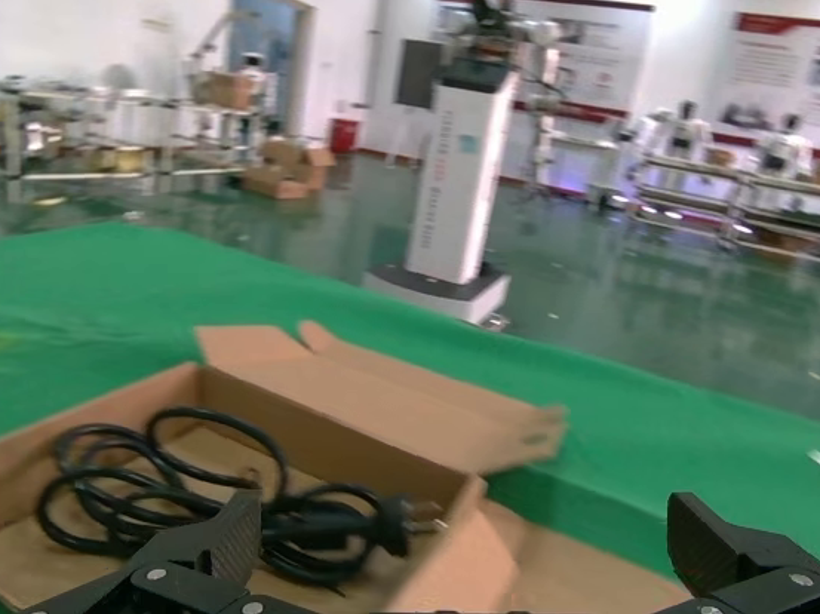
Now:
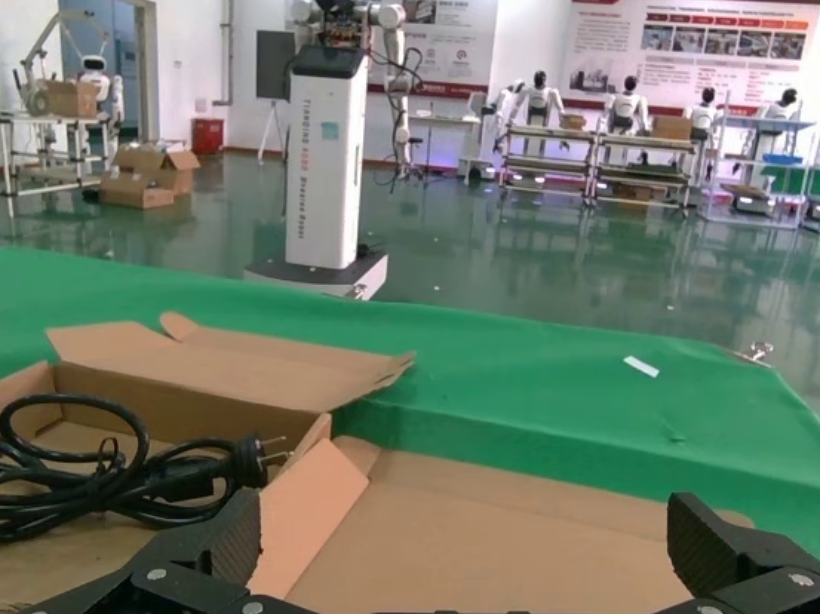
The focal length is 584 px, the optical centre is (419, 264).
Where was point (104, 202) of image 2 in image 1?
[244, 188]
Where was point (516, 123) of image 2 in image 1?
[656, 153]
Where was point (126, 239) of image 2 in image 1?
[258, 225]
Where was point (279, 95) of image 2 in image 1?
[418, 103]
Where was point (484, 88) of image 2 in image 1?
[624, 113]
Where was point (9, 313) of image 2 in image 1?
[160, 298]
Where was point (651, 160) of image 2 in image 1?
[806, 208]
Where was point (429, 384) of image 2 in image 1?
[579, 449]
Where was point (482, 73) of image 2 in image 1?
[624, 98]
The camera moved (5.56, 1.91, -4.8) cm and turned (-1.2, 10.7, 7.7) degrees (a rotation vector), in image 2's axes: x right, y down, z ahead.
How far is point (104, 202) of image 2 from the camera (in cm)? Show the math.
Match in image 1: (244, 188)
Lens distortion: small
Corrected for the turn = (244, 188) rotated by (1.2, -10.7, -7.7) degrees = (106, 203)
Disparity in x = 106 - 104 = 2 px, too small to triangulate
Depth by eye ≈ 470.5 cm
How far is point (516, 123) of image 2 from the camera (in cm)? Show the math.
Match in image 1: (656, 153)
Lens distortion: small
Corrected for the turn = (656, 153) rotated by (1.2, -10.7, -7.7) degrees = (521, 124)
Disparity in x = 521 - 516 = 5 px, too small to triangulate
Depth by eye ≈ 605.0 cm
